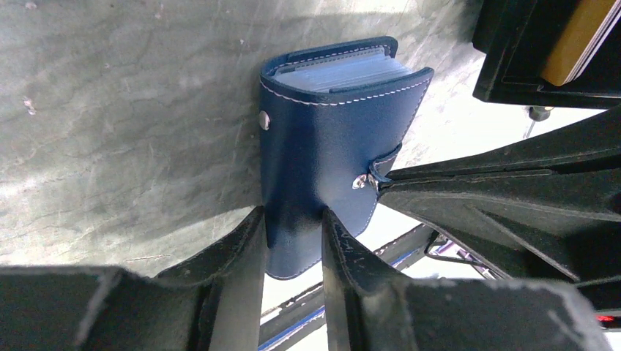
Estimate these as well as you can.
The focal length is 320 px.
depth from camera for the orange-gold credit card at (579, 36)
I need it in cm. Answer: Looks like 13.6 centimeters.
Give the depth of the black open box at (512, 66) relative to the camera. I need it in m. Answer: Looks like 0.153 meters.
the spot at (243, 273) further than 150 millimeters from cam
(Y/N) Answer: N
